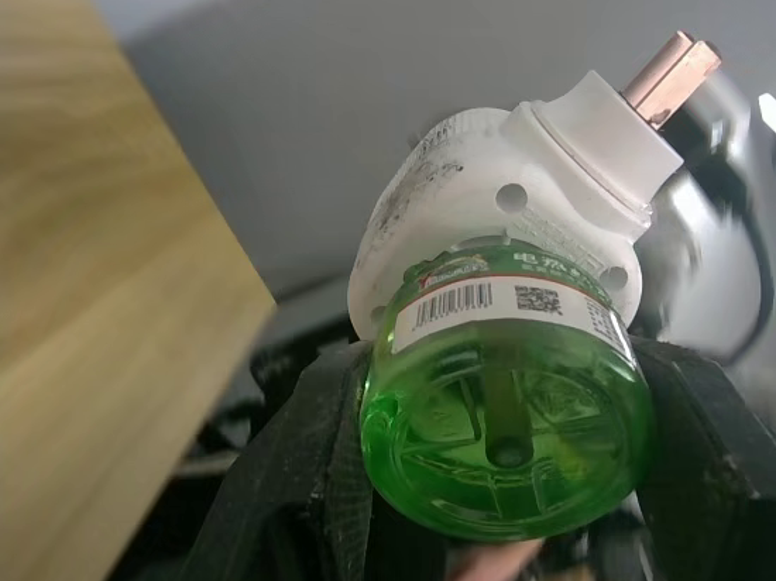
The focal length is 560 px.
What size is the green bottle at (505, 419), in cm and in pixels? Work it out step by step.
Real size: about 4.7 cm
Endpoints: (485, 246), (520, 539)
Apparent size = sqrt((520 - 485)^2 + (539 - 246)^2) = 295 px
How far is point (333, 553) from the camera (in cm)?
6.5
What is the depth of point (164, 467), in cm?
32.7
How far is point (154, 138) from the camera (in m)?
0.449
